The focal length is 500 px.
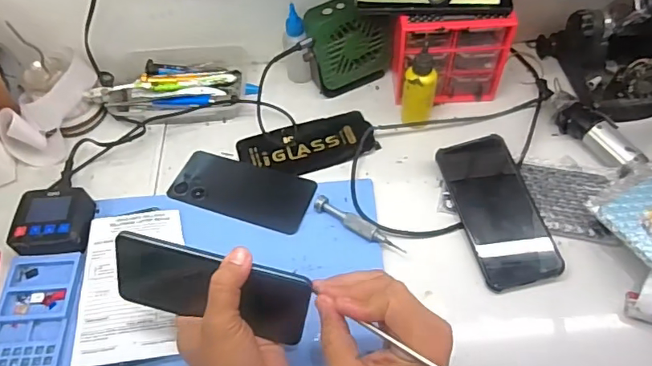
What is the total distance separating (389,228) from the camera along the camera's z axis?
1.702ft

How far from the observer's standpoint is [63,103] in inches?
23.38

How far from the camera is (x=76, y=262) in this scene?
0.51 m

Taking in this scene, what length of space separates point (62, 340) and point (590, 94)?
63.5 centimetres

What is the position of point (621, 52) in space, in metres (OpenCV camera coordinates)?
(0.362, -0.160, 0.608)

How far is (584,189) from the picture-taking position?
52.4cm

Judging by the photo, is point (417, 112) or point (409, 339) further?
point (417, 112)

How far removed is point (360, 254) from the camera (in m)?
0.51

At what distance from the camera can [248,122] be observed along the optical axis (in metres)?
0.62

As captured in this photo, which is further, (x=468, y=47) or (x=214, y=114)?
(x=214, y=114)

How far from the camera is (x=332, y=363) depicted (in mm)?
346

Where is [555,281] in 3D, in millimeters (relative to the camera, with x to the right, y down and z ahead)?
(223, 96, 482)

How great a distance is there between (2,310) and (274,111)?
35.2 centimetres

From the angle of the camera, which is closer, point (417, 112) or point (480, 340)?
point (480, 340)

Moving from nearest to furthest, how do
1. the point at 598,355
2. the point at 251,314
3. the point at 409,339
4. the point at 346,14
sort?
the point at 409,339, the point at 251,314, the point at 598,355, the point at 346,14

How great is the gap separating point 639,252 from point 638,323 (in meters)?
0.07

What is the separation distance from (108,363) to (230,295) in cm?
16.9

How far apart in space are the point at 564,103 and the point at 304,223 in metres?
0.33

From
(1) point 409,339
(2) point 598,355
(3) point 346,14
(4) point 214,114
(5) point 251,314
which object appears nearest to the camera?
(1) point 409,339

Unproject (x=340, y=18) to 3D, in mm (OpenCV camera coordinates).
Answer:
(16, -188, 563)

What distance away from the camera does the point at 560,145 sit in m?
0.57

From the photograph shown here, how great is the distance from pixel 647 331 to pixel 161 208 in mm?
498

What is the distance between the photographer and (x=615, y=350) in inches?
17.82
